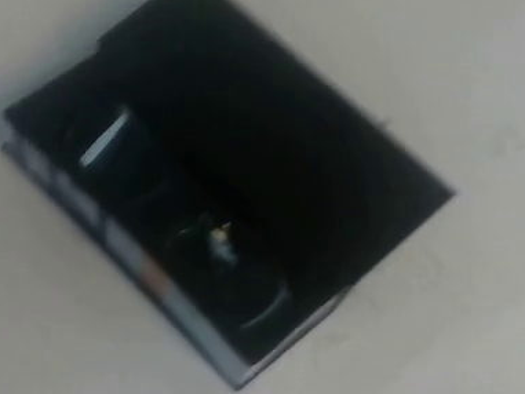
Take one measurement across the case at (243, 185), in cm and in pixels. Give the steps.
Physical size ≈ 16.7 cm
Endpoints: (101, 37), (346, 293)
Apparent size = √((346 − 101)² + (293 − 37)²) = 354 px
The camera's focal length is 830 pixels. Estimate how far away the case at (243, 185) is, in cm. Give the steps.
Distance from the camera = focal length × physical size ÷ apparent size = 830 × 16.7 ÷ 354 = 39.2 cm
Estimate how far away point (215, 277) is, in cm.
35.3
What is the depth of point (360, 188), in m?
0.371
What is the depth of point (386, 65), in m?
0.453
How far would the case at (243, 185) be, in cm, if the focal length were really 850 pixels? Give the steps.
Distance from the camera = focal length × physical size ÷ apparent size = 850 × 16.7 ÷ 354 = 40.1 cm
